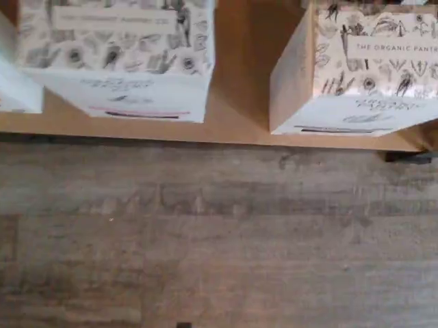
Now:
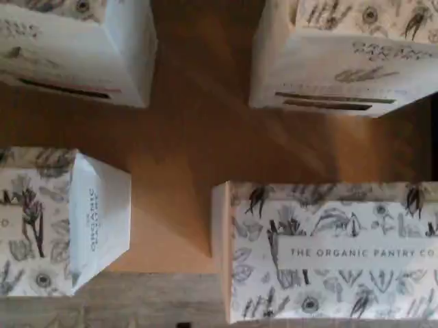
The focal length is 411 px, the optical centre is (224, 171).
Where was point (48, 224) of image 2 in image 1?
[193, 23]
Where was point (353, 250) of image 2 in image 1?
[400, 46]
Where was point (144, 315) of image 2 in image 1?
[208, 191]
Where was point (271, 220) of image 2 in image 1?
[343, 24]
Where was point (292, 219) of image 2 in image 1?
[358, 23]
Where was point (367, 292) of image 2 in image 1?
[409, 75]
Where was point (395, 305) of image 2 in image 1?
[428, 86]
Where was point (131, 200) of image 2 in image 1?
hidden
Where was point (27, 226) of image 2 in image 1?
[179, 24]
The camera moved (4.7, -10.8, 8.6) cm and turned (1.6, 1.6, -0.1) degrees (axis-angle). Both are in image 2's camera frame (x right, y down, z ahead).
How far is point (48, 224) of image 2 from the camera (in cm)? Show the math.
Match in image 1: (193, 23)
Lens distortion: small
Without the rotation = (193, 23) rotated by (-1.6, -1.6, 0.1) degrees = (182, 35)
Parallax in y = 35 − 224 = -189 px
Pixels from centre = 35 − 171 = -136 px
Depth = (focal length × move down − pixels from centre × move ahead) / parallax = (411 × (-10.8) − (-136) × 8.6) / (-189) = (-4438.8 − (-1169.6)) / (-189) = -3269.2 / (-189) = 17.3 cm
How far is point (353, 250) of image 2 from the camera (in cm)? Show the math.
Match in image 1: (400, 46)
Lens distortion: small
Without the rotation = (400, 46) rotated by (-1.6, -1.6, 0.1) degrees = (385, 60)
Parallax in y = 60 − 250 = -190 px
Pixels from centre = 60 − 171 = -111 px
Depth = (focal length × move down − pixels from centre × move ahead) / parallax = (411 × (-10.8) − (-111) × 8.6) / (-190) = (-4438.8 − (-954.6)) / (-190) = -3484.2 / (-190) = 18.3 cm
